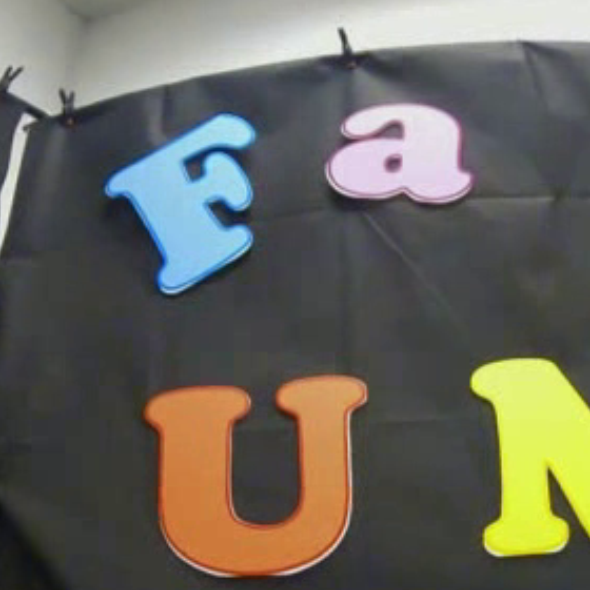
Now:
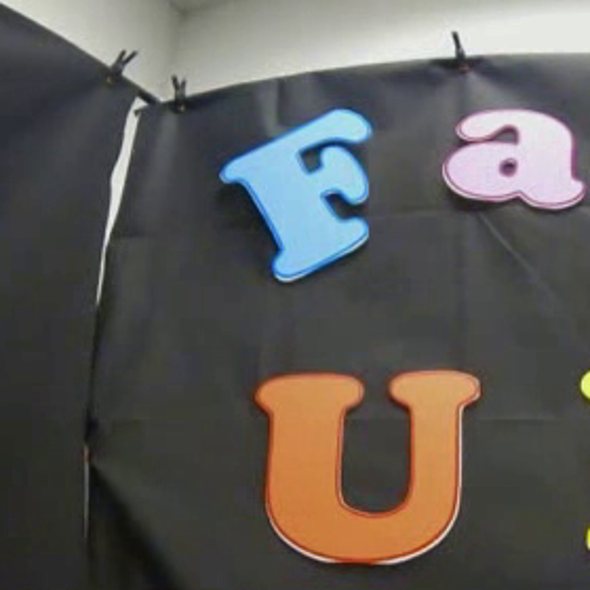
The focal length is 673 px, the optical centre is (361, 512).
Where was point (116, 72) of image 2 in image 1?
[3, 90]
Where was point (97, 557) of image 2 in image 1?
[3, 581]
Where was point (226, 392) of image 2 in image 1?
[116, 411]
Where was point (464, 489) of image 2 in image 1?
[356, 495]
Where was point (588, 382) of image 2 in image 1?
[479, 379]
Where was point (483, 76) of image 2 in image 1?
[370, 72]
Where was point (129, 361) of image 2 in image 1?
[21, 383]
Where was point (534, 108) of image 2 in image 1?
[421, 101]
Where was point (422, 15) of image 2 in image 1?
[314, 13]
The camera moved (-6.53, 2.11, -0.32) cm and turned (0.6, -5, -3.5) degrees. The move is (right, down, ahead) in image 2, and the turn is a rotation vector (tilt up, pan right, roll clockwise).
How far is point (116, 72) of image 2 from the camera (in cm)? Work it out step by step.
In image 1: (3, 90)
Lens distortion: too large to triangulate
Depth by eye ≈ 92.7 cm
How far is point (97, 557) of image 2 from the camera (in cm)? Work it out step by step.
In image 1: (3, 581)
Lens distortion: too large to triangulate
Depth by eye ≈ 92.5 cm
